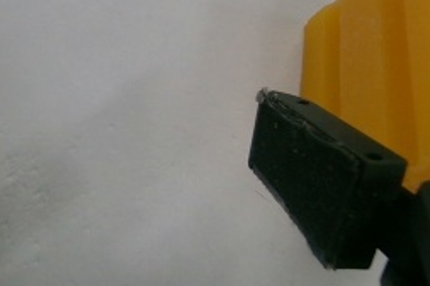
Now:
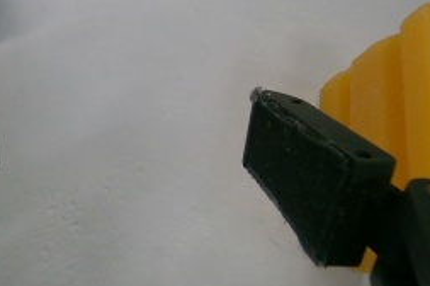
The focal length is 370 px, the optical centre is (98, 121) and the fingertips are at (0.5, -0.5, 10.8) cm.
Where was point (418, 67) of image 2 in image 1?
out of view
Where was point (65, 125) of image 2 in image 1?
[22, 78]
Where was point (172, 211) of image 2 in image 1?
[149, 170]
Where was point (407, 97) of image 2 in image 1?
[410, 26]
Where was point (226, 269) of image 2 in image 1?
[212, 228]
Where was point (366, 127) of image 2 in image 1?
[360, 62]
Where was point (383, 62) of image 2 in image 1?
out of view
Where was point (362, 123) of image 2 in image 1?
[356, 58]
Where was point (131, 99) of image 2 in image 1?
[98, 44]
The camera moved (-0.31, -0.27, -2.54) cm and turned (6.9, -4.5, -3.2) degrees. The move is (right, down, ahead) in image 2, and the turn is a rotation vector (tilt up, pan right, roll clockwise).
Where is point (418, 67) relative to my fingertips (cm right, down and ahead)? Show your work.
Same point in image 1: out of view, so can't triangulate
Depth by eye ≈ 15.4 cm
Right of the camera ≈ 13.5 cm
Down from the camera ≈ -2.3 cm
From the fingertips = (right, down, depth) − fingertips = (13.5, -2.3, 15.4) − (0.5, -0.5, 10.8) = (13.0, -1.8, 4.6) cm
Would closing now pinch that exact spot? no
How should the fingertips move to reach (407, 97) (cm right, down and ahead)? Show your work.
Same point in image 1: (410, 26)
Lens distortion: small
Corrected for the turn = (410, 26) rotated by (-6.9, 4.5, 3.2) degrees = (460, 86)
Disparity in x = 460 − 407 = 53 px
Pixels from centre = 460 − 98 = 362 px
Depth = (focal length × move right − pixels from centre × move ahead) ÷ disparity = (370 × (-0.31) − 362 × (-2.54)) ÷ 53 = (-114.7 − (-919.48)) ÷ 53 = 804.78 ÷ 53 = 15.2 cm
Right of the camera = (x − centre x) × depth ÷ focal length = (407 − 98) × 15.2 ÷ 370 = 12.7 cm
Down from the camera = (y − centre y) × depth ÷ focal length = (97 − 121) × 15.2 ÷ 370 = -1.0 cm
From the fingertips = (right, down, depth) − fingertips = (12.7, -1.0, 15.2) − (0.5, -0.5, 10.8) = (12.2, -0.5, 4.4) cm
Would closing now pinch that exact spot? no
